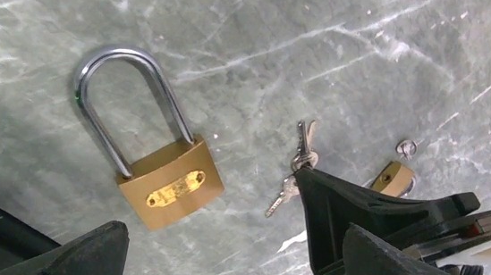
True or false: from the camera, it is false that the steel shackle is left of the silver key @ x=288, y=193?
False
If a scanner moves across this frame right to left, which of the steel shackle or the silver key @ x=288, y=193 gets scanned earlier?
The silver key
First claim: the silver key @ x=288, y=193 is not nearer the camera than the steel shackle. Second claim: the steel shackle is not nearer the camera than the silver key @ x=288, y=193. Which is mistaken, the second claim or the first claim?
The second claim
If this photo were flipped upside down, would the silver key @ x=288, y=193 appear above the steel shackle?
Yes
